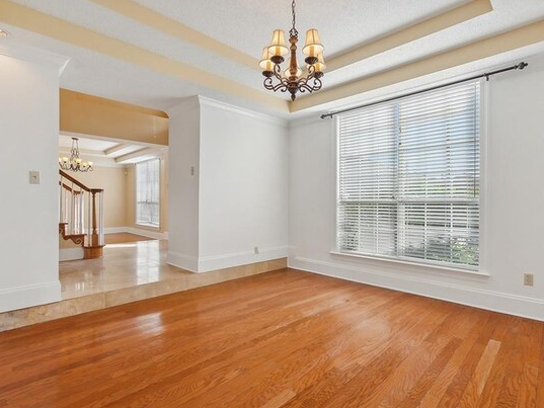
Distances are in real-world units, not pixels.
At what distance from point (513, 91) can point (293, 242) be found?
3.77m

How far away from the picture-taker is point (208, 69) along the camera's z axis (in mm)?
3823

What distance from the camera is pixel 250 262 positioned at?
499 centimetres

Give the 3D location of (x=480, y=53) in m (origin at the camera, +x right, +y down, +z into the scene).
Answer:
(2.16, -1.56, 3.02)

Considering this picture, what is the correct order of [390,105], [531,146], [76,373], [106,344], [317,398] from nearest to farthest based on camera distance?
[317,398]
[76,373]
[106,344]
[531,146]
[390,105]

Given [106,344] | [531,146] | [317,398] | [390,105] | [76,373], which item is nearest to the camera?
[317,398]

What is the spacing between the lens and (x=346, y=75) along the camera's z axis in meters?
3.89

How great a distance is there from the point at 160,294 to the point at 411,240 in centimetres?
336

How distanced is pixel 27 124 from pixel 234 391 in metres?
3.10

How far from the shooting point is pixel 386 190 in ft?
13.9

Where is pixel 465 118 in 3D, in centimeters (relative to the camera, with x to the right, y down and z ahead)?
(230, -101, 347)

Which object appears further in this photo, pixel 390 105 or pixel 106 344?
pixel 390 105

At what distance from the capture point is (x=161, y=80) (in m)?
3.69

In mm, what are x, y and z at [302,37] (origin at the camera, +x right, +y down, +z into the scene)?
(339, -1806, 3273)

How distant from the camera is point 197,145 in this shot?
4.45m

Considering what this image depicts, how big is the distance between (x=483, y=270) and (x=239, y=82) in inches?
152

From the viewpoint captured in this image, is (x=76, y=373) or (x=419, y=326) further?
(x=419, y=326)

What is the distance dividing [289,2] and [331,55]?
1119 mm

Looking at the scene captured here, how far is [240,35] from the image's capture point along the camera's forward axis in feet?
10.8

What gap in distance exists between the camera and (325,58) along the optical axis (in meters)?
3.75

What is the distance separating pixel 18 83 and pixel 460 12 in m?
4.19

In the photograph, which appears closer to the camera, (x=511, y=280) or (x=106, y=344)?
(x=106, y=344)

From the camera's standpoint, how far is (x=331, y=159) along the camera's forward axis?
489 centimetres
